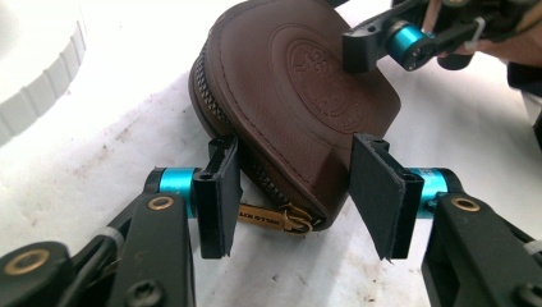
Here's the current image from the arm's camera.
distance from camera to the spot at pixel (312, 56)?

about 5.0 inches

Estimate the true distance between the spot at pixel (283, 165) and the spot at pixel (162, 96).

about 2.7 inches

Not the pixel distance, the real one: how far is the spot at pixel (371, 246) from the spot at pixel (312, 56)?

about 3.6 inches

